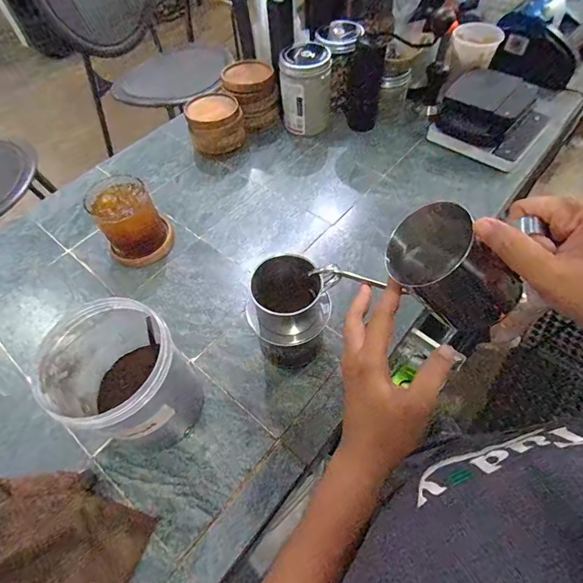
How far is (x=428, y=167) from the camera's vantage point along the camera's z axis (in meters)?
0.659

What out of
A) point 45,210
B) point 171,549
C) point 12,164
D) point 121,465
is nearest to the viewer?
point 171,549

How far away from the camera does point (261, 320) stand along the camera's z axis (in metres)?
0.408

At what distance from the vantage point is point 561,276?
22.4 cm

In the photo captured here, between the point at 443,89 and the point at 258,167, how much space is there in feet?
1.273

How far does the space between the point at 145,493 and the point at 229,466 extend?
0.092m

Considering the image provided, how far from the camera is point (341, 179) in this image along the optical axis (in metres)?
0.652

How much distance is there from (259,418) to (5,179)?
1.107 m

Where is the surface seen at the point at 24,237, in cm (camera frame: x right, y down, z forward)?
(-43.7, -8.8, 61.2)

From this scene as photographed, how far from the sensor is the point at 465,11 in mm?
872

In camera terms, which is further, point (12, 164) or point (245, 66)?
point (12, 164)

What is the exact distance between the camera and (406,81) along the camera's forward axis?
71.1 centimetres

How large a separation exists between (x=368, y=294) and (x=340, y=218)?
0.923 ft

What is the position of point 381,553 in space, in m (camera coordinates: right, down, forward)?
(0.060, 0.174, 0.249)

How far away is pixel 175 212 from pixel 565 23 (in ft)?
2.707

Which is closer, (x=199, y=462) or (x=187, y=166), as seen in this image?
(x=199, y=462)

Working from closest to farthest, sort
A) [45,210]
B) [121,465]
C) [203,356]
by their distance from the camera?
[121,465] → [203,356] → [45,210]

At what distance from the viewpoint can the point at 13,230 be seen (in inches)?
24.59

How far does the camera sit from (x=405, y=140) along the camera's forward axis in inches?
27.22

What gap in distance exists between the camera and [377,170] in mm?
659

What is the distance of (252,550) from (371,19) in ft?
2.974

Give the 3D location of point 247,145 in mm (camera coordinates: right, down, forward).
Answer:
(-84, -277, 707)

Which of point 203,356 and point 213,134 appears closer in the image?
point 203,356
